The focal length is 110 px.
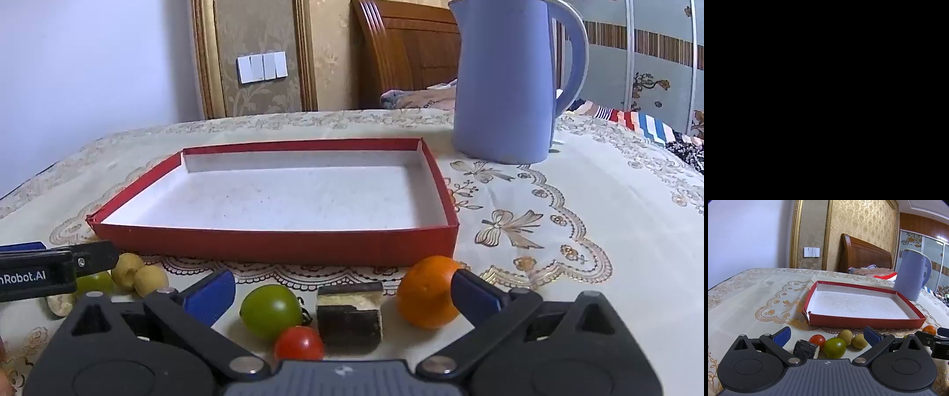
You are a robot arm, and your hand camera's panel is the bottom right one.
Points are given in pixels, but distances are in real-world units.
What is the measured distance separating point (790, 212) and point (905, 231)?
3.606 m

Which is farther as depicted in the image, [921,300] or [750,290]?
[921,300]

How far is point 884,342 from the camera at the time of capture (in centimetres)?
7.9

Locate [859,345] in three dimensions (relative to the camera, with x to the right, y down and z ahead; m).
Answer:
(0.055, 0.076, 0.174)

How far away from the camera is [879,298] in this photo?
37.9cm

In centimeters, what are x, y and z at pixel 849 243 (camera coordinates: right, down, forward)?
(25.1, -65.9, 118.2)

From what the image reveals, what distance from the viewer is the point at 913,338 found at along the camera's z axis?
8.0 centimetres

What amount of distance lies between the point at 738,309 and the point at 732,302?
0.054m

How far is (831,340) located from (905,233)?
4055mm

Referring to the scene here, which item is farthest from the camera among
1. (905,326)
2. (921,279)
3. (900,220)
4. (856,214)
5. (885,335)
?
(900,220)

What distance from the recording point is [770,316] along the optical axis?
23.2cm

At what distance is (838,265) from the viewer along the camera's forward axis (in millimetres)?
1315

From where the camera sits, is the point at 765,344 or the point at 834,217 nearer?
the point at 765,344

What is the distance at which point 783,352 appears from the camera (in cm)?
6.7

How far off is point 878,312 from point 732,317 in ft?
1.262

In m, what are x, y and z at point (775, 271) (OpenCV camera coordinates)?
(-0.297, -0.161, 0.580)

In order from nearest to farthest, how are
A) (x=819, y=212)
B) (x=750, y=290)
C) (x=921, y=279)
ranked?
1. (x=750, y=290)
2. (x=921, y=279)
3. (x=819, y=212)

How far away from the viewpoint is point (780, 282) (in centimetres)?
42.8

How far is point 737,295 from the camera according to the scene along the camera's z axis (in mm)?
293

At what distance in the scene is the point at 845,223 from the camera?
1126mm

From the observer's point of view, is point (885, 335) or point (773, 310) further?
point (773, 310)

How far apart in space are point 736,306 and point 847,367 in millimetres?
326

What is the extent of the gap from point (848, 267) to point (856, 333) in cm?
111.2
